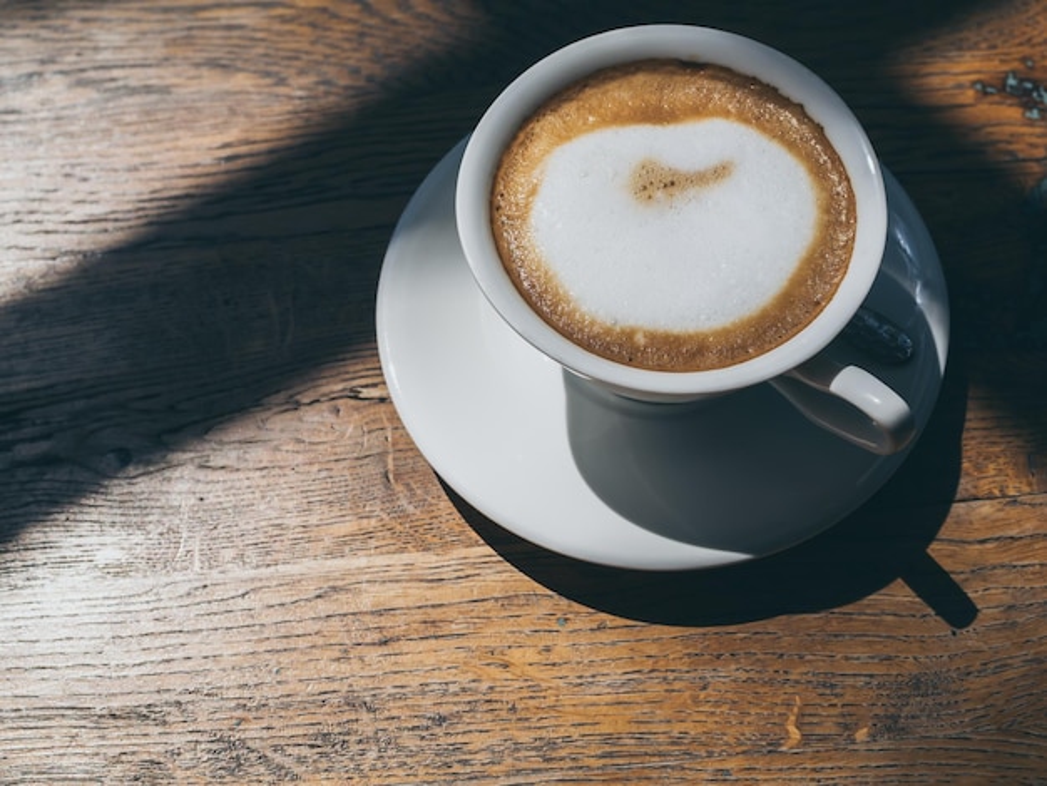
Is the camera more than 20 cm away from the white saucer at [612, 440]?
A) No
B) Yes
B
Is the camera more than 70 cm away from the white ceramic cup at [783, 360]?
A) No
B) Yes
A
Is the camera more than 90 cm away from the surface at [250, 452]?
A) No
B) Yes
A
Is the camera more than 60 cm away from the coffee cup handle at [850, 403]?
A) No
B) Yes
A
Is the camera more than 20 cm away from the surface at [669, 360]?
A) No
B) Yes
B
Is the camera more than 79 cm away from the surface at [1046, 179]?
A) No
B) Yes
A
